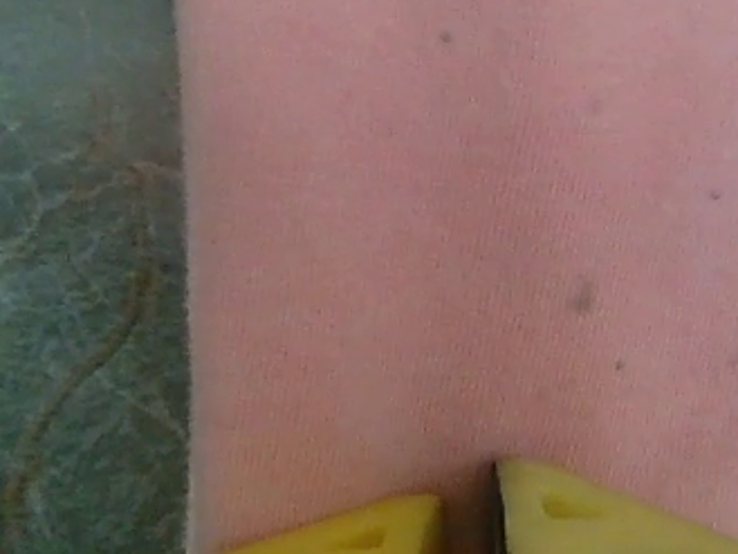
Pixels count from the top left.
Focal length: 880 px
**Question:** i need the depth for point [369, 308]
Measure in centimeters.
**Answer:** 8.9cm

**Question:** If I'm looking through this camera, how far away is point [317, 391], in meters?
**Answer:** 0.089m

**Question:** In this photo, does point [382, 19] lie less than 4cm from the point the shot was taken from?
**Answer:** No

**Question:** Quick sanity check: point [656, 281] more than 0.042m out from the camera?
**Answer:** Yes

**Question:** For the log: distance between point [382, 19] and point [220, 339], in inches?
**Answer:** 1.4in

